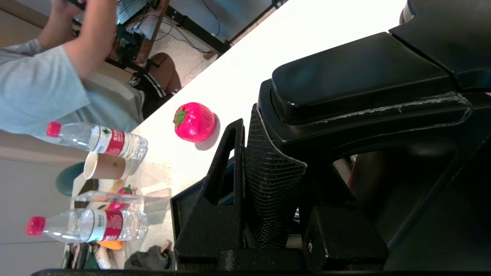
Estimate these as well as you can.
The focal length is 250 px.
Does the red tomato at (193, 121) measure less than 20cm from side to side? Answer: yep
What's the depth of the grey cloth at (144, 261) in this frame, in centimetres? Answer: approximately 48.2cm
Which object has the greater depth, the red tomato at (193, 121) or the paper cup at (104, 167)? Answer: the paper cup
